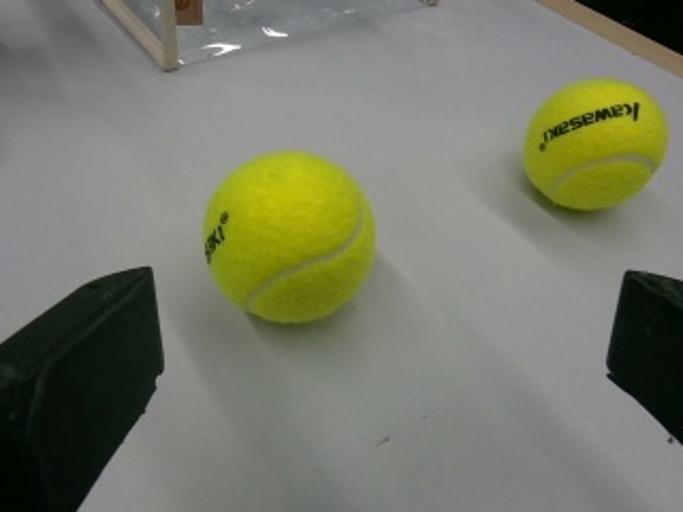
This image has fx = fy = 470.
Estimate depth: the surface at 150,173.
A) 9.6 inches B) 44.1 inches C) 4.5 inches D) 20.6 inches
A) 9.6 inches
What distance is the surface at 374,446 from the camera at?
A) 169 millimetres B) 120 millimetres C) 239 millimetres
A) 169 millimetres
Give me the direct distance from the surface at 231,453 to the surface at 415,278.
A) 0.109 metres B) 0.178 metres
A) 0.109 metres
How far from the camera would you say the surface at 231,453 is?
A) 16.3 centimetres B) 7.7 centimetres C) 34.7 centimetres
A) 16.3 centimetres
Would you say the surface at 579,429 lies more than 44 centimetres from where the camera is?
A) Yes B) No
B) No
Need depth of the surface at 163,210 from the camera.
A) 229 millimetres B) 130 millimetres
A) 229 millimetres
